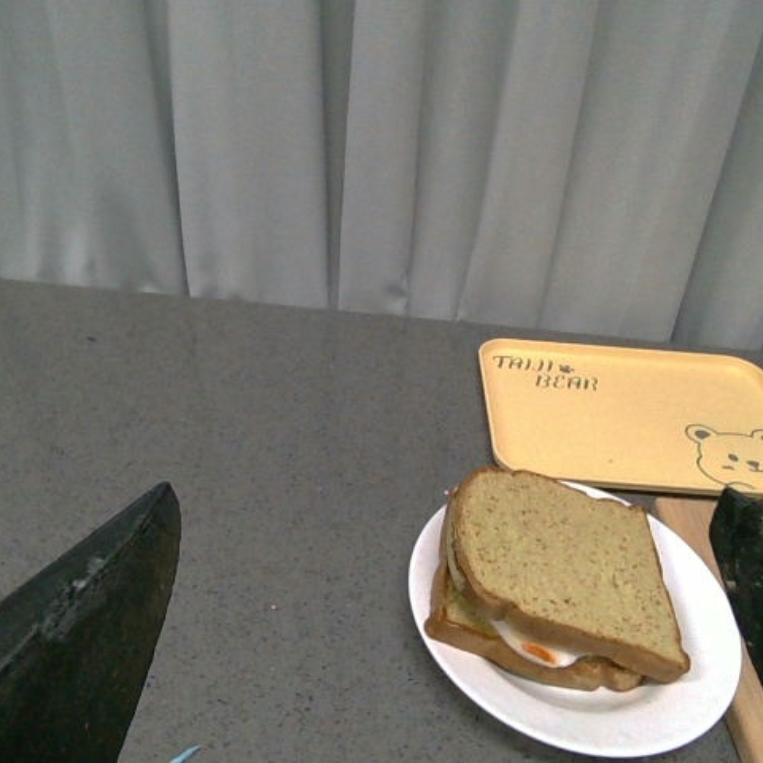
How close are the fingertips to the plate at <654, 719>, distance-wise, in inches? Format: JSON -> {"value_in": 12.4}
